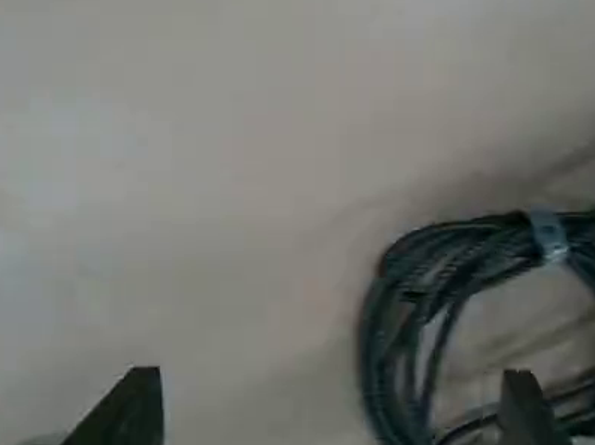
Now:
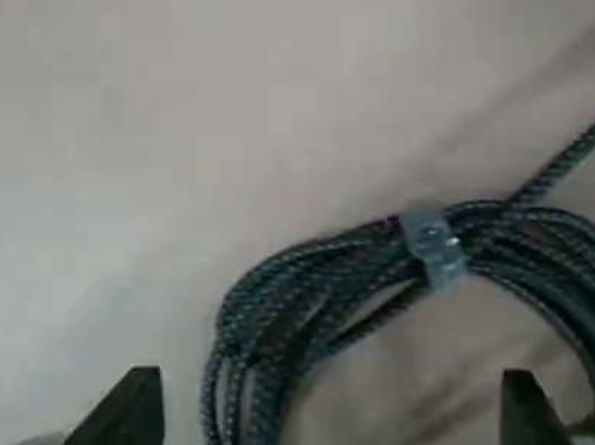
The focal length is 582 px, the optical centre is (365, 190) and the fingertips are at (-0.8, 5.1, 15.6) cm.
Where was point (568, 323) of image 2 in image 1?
out of view
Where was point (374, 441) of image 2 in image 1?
[465, 360]
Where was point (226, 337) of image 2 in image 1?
[388, 274]
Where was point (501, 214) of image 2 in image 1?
[588, 223]
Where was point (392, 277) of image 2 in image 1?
[508, 252]
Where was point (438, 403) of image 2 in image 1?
[514, 341]
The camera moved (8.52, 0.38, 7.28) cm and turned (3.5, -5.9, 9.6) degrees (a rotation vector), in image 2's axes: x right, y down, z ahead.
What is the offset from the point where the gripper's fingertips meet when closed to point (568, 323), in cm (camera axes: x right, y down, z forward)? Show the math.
In image 1: out of view, so can't triangulate
Depth by eye ≈ 17.1 cm
Right of the camera = (x - centre x) · depth / focal length = (568 - 365) · 17.1 / 582 = 6.0 cm
Down from the camera = (y - centre y) · depth / focal length = (323 - 190) · 17.1 / 582 = 3.9 cm
Offset = (right, down, depth) - fingertips = (6.0, 3.9, 17.1) - (-0.8, 5.1, 15.6) = (6.8, -1.2, 1.5) cm
Between the fingers? no
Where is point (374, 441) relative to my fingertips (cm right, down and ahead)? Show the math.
In image 1: (465, 360)
Lens distortion: small
With the camera's turn undone = (465, 360) rotated by (-3.5, 5.9, -9.6) degrees = (562, 379)
Parallax in x = 562 - 374 = 188 px
Pixels from centre = 562 - 365 = 197 px
Depth = (focal length · move right - pixels from centre · move ahead) / parallax = (582 · 8.52 - 197 · 7.28) / 188 = (4958.64 - 1434.16) / 188 = 3524.48 / 188 = 18.7 cm
Right of the camera = (x - centre x) · depth / focal length = (374 - 365) · 18.7 / 582 = 0.3 cm
Down from the camera = (y - centre y) · depth / focal length = (441 - 190) · 18.7 / 582 = 8.1 cm
Offset = (right, down, depth) - fingertips = (0.3, 8.1, 18.7) - (-0.8, 5.1, 15.6) = (1.1, 3.0, 3.1) cm
Between the fingers? no
